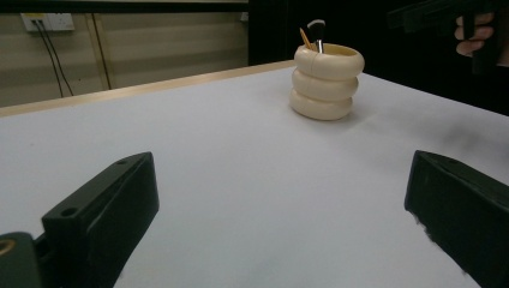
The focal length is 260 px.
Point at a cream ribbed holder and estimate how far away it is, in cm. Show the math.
Pixel: (325, 72)
Endpoints: (291, 77), (357, 85)
Size in the image = √((357 - 291)² + (85 - 77)²) = 66 px
Physical size ≈ 9.7 cm
Depth = focal length · physical size / size in the image = 260 · 9.7 / 66 = 38.2 cm
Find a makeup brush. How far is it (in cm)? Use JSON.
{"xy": [317, 24], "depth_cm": 40.6}
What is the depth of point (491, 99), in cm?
81.6
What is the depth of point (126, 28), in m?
1.35
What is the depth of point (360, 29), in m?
1.13
